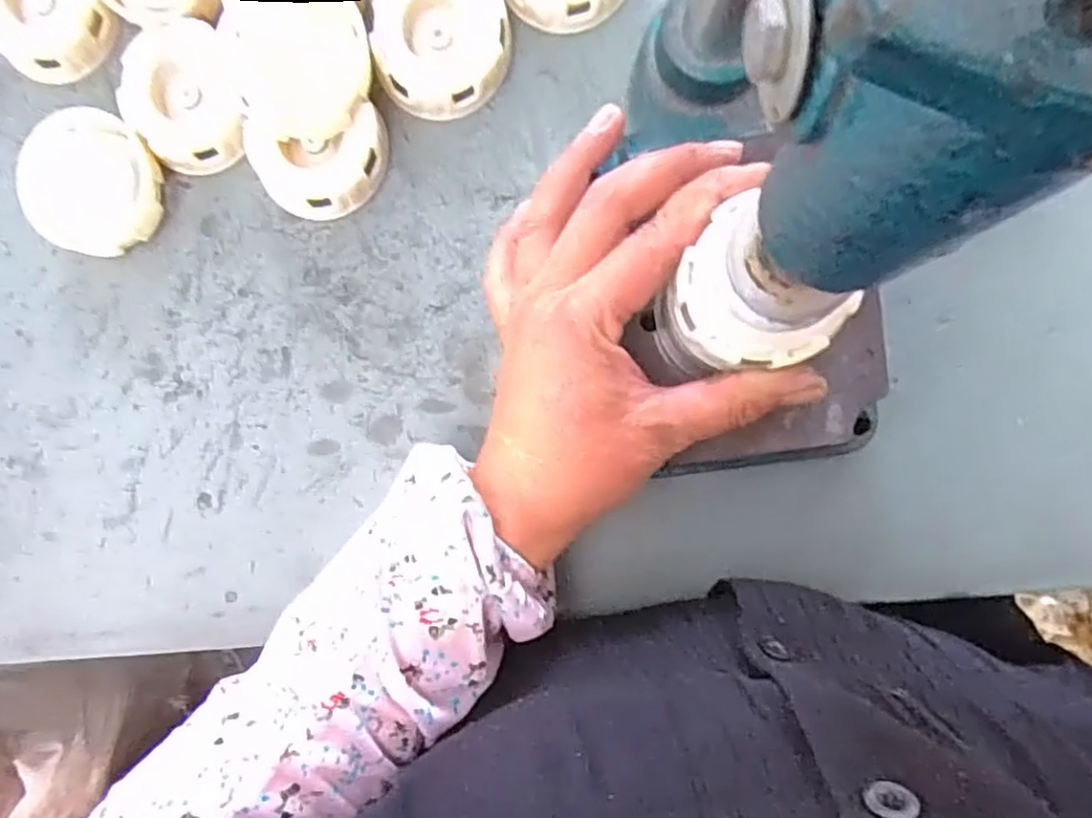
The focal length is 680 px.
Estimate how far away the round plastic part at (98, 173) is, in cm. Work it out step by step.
Edge pixels: (91, 106), (91, 257)
Actual size ≈ 7.3 cm
Apparent size = 257 − 106 = 151 px
Distance = focal length × actual size ÷ apparent size = 680 × 7.3 ÷ 151 = 32.9 cm
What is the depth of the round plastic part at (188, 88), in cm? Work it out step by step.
Edge pixels: (183, 18), (183, 175)
Actual size ≈ 7.5 cm
Apparent size = 175 − 18 = 157 px
Distance = focal length × actual size ÷ apparent size = 680 × 7.5 ÷ 157 = 32.5 cm
